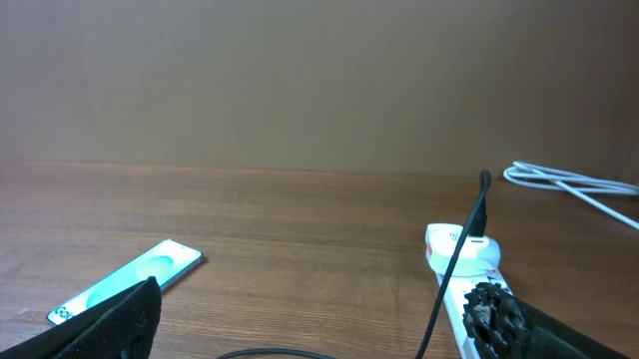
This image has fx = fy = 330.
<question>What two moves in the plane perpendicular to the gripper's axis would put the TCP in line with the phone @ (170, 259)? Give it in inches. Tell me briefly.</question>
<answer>Shift 6.8 inches left and 6.7 inches down.</answer>
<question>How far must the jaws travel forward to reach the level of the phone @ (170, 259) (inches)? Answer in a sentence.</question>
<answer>The approach-axis offset between the TCP and the phone @ (170, 259) is 9.0 inches.</answer>
